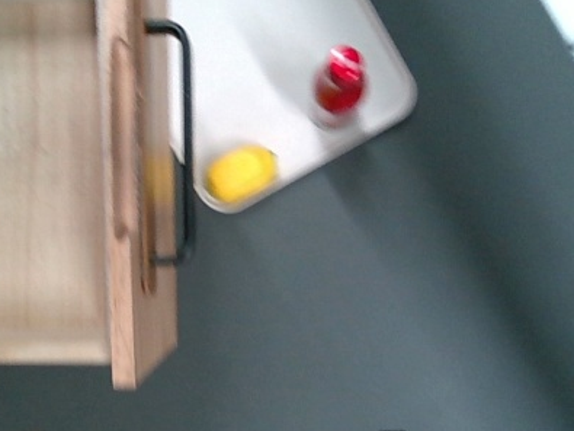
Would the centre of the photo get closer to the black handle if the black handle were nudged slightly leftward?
no

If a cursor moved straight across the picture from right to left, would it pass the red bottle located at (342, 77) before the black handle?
yes

